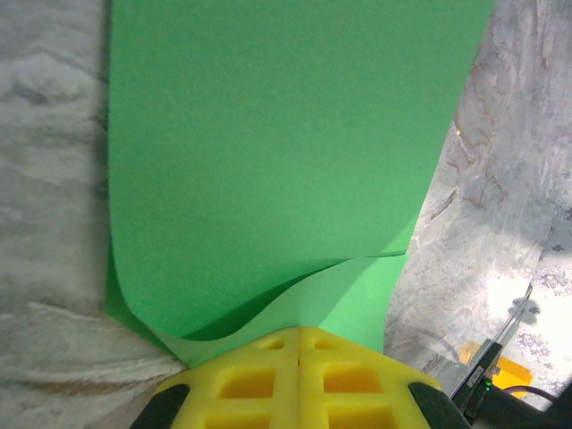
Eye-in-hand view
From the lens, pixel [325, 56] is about 7.0 cm away.
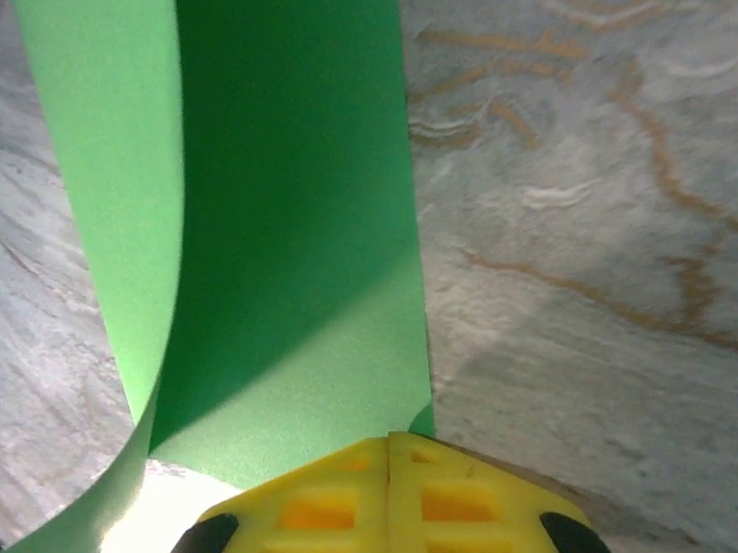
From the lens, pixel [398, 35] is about 7.0 cm away.
